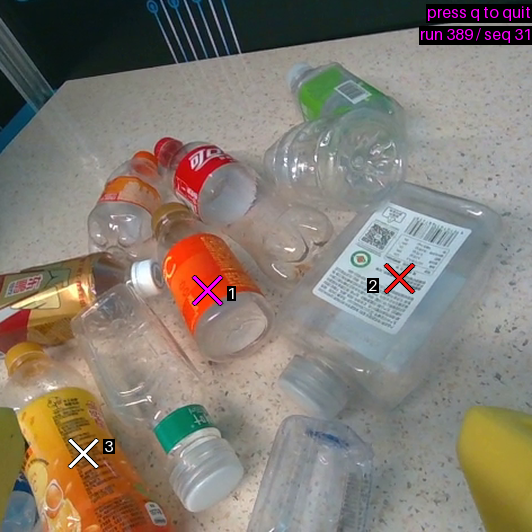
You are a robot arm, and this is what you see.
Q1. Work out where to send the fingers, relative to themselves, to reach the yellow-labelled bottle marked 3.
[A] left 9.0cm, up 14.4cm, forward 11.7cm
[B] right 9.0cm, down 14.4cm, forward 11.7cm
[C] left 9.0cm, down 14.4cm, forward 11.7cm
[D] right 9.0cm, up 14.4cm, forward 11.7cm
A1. [C]

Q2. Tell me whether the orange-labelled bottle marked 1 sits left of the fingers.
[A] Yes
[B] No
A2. [A]

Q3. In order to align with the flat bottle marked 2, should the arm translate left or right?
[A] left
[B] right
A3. [B]

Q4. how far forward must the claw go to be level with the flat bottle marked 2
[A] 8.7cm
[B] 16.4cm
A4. [B]

